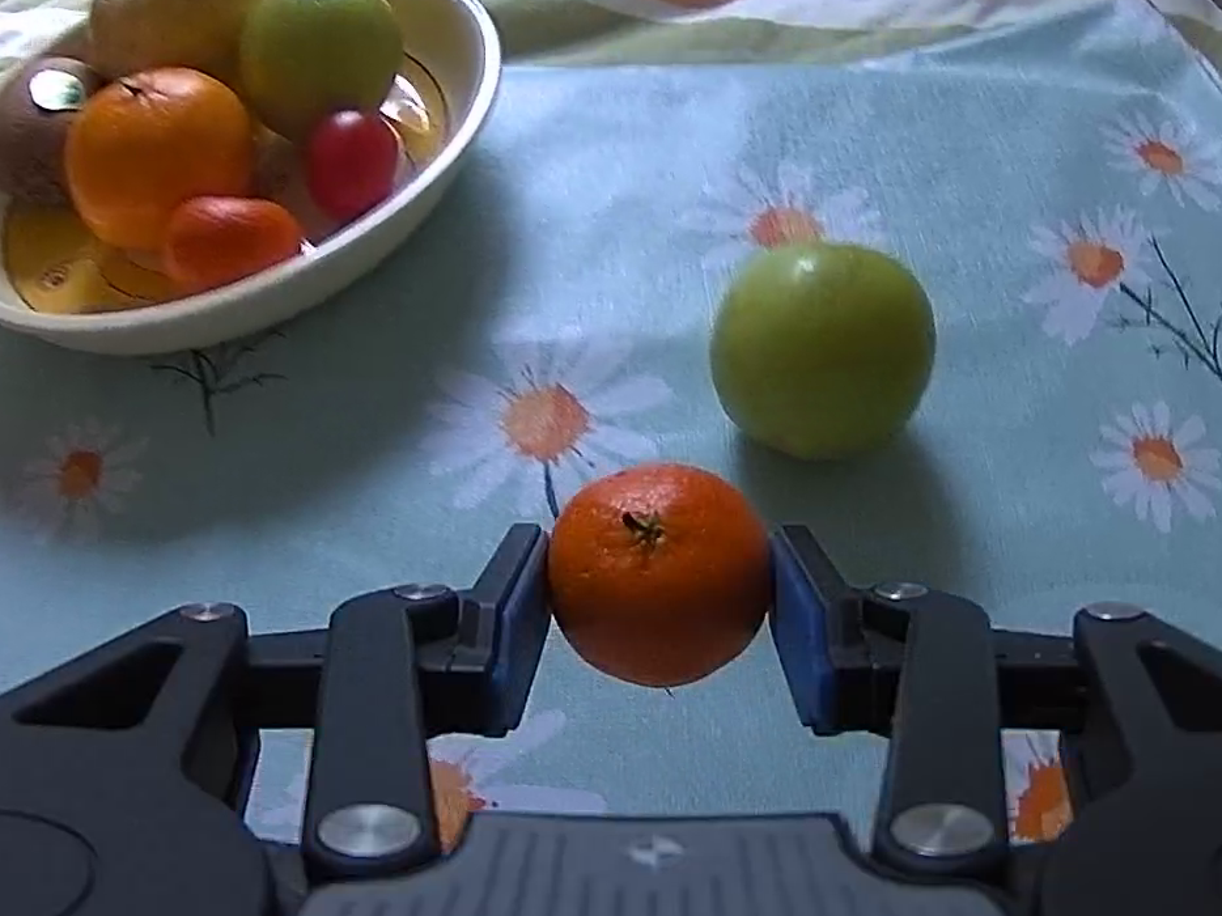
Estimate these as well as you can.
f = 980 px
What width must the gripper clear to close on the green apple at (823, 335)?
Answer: Somewhere near 2.0 in.
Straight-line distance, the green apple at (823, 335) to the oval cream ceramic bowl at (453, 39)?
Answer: Estimated: 7.0 in.
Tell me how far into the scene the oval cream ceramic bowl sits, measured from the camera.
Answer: The depth is 12.4 in.
